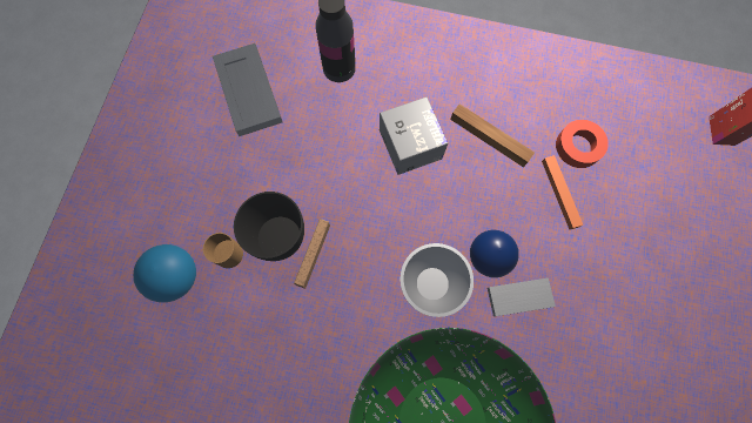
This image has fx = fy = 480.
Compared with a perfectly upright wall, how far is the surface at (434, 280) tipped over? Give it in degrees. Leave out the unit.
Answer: 90
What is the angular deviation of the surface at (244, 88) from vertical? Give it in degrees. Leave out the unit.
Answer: 90
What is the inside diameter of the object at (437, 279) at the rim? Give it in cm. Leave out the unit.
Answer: 7.6
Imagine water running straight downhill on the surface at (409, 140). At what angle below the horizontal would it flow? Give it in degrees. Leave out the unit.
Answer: 0
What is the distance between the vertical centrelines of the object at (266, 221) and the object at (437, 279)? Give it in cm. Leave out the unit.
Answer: 19.8
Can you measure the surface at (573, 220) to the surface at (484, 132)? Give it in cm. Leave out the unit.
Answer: 15.7
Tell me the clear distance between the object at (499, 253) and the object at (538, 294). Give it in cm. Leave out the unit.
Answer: 1.2
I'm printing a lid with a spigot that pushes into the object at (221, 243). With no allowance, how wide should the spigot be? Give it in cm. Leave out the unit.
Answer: 3.4
